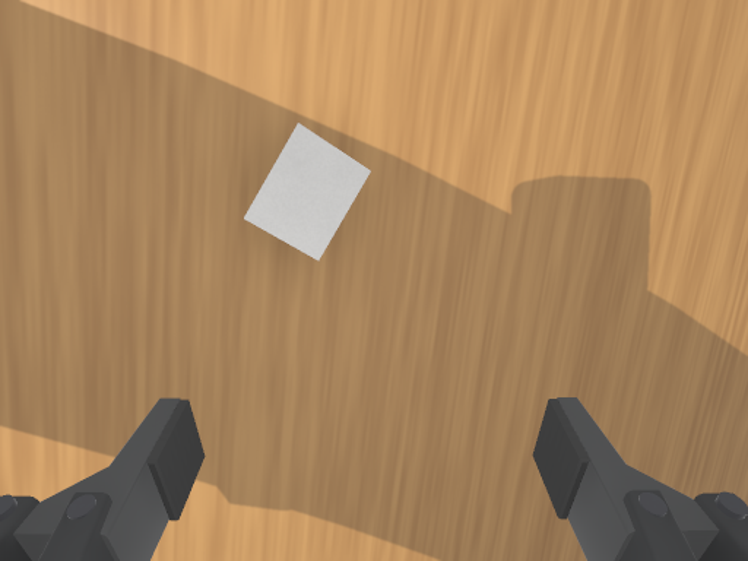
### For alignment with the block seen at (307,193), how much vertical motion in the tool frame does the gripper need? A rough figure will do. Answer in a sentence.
To line the gripper up with the block seen at (307,193) in its own frame, it must move 5 cm up.

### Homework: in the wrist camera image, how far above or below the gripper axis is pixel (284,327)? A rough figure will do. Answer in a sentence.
In gripper coordinates, the vertical delta from the gripper's pointing axis to pixel (284,327) is 1 cm up.

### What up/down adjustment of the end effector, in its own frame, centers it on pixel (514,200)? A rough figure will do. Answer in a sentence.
For the arm to point straight at pixel (514,200), its up/down shift in the gripper's own frame is 4 cm up.

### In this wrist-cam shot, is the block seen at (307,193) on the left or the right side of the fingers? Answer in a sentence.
To bring the tool in line with the block seen at (307,193), nudge it left.

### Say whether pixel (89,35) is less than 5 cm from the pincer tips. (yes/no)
no

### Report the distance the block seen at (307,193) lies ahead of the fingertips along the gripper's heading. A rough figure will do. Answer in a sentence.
Ignoring sideways offset, the block seen at (307,193) is ahead of the fingertips along the approach axis by 3 cm.

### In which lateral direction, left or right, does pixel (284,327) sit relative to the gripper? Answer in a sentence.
In the photo, pixel (284,327) is found to the left of the gripper.

